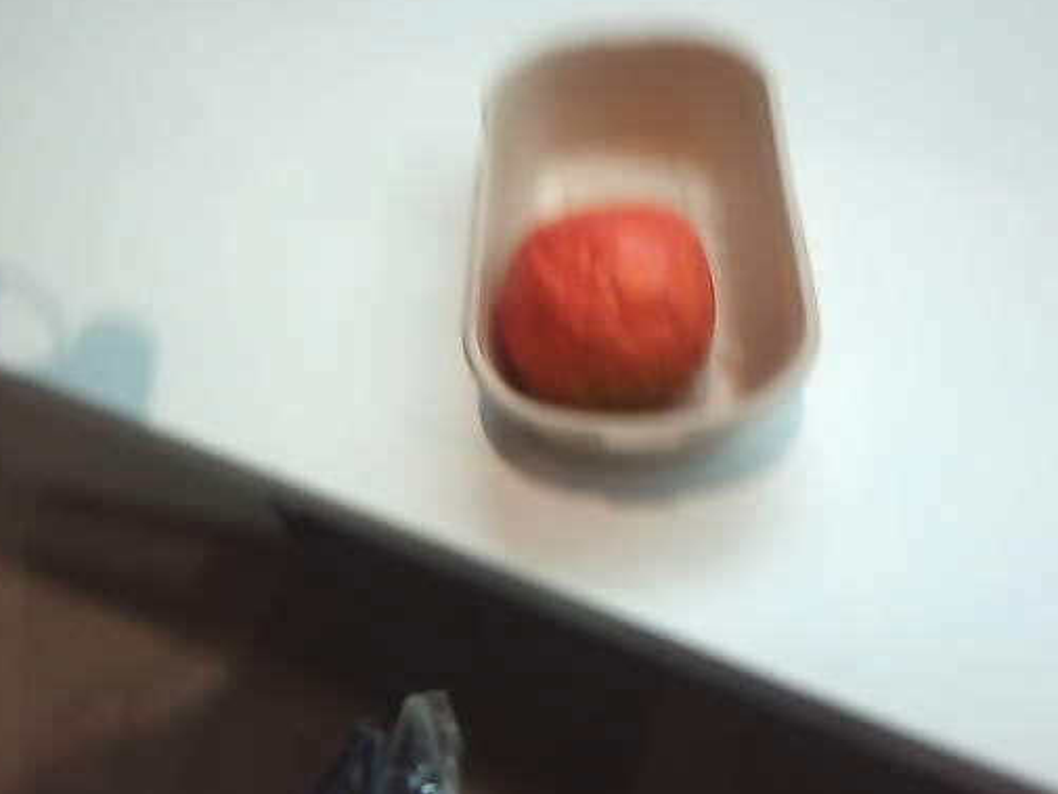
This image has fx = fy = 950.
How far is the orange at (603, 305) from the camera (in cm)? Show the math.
Real size ≈ 7.0 cm
Edges: (497, 305), (713, 305)
Size in pixels = 713 − 497 = 216 px
Distance from the camera = focal length × real size ÷ size in pixels = 950 × 7.0 ÷ 216 = 30.8 cm
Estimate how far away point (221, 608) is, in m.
1.081
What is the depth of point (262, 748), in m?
0.993
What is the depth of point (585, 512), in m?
0.329
